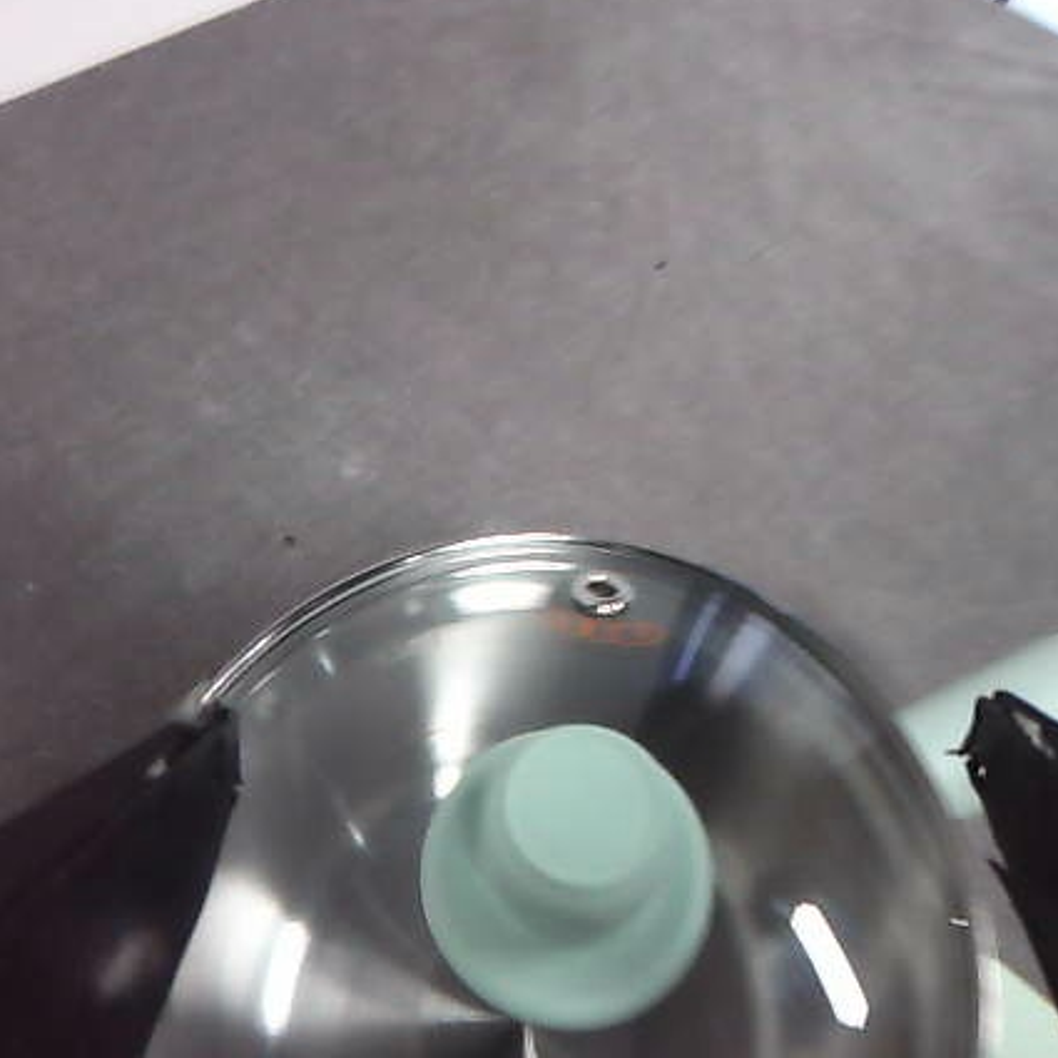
how wide the green knob is? -> 4.9 centimeters wide.
